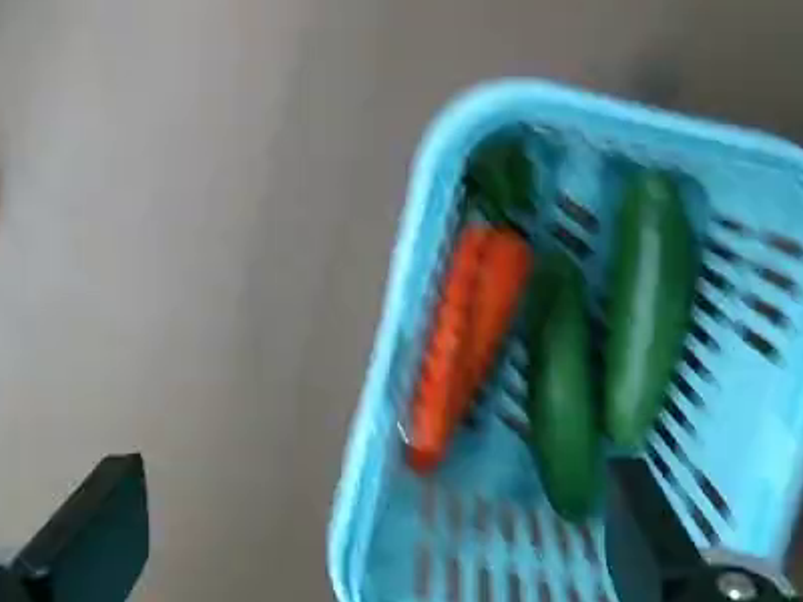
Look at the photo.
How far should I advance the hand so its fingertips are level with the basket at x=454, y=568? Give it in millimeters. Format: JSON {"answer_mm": 246}
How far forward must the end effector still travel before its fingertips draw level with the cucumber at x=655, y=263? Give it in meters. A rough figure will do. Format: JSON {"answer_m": 0.30}
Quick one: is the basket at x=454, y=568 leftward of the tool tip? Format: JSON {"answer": false}
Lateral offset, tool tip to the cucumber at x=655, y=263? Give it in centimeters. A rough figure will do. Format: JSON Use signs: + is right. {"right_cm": 14}
